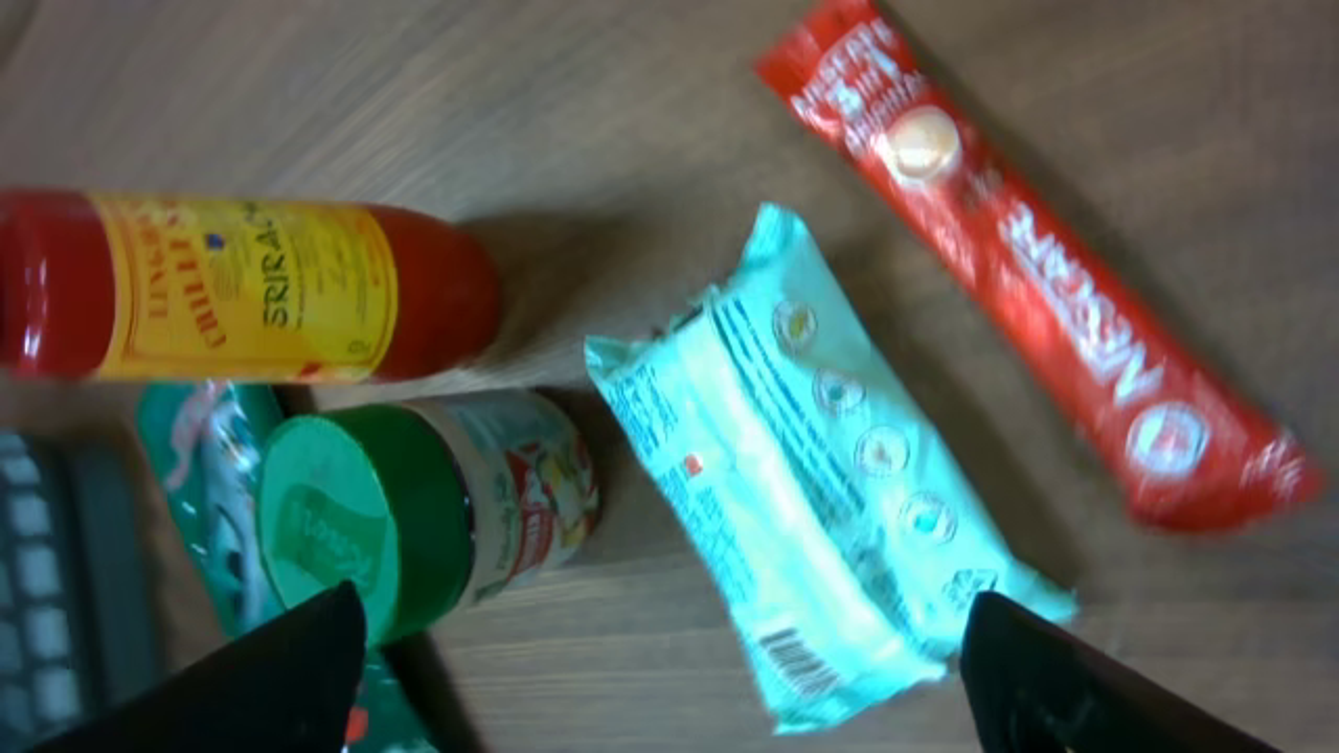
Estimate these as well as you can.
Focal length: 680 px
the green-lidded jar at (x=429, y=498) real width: 0.058 meters
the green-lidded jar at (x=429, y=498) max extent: 0.098 meters
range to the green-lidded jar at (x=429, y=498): 0.171 meters
